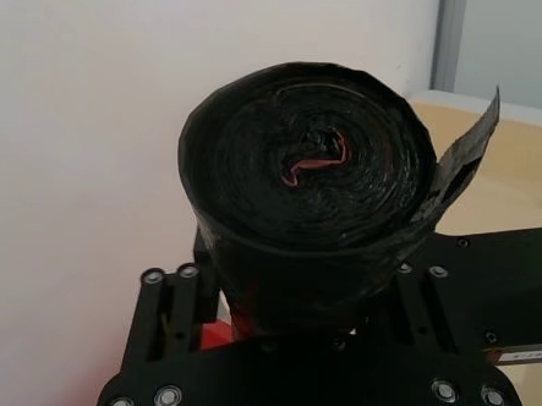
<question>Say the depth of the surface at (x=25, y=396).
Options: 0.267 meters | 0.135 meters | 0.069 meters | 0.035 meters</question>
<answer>0.267 meters</answer>
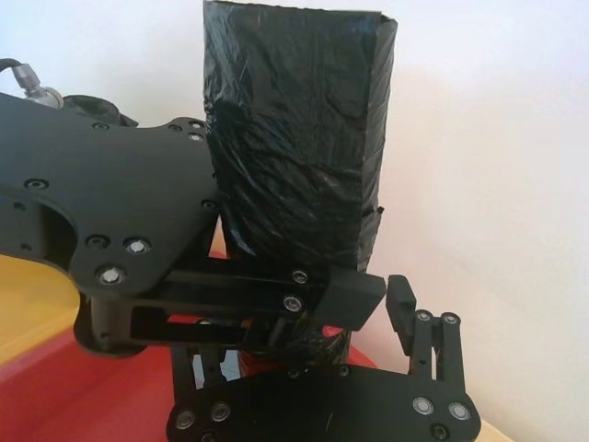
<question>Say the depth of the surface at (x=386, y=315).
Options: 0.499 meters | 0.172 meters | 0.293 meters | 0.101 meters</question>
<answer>0.293 meters</answer>
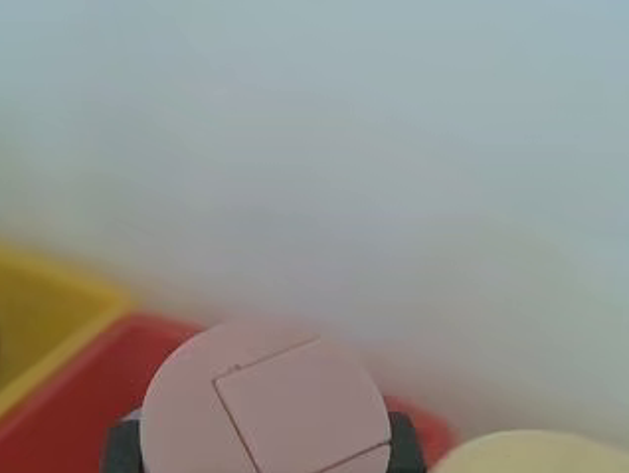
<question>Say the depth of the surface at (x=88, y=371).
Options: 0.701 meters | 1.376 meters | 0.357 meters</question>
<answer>0.357 meters</answer>
